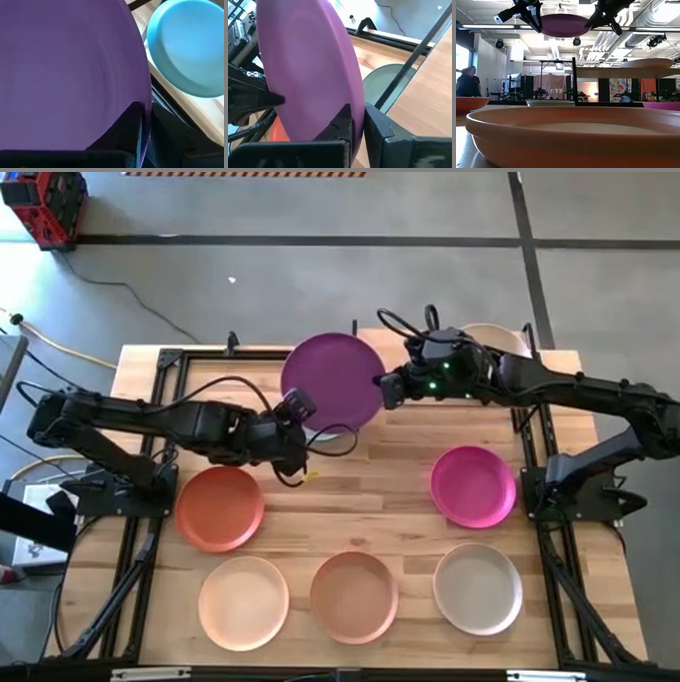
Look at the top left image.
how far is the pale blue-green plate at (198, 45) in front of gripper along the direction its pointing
245 millimetres
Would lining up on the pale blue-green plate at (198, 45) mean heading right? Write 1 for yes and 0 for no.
1
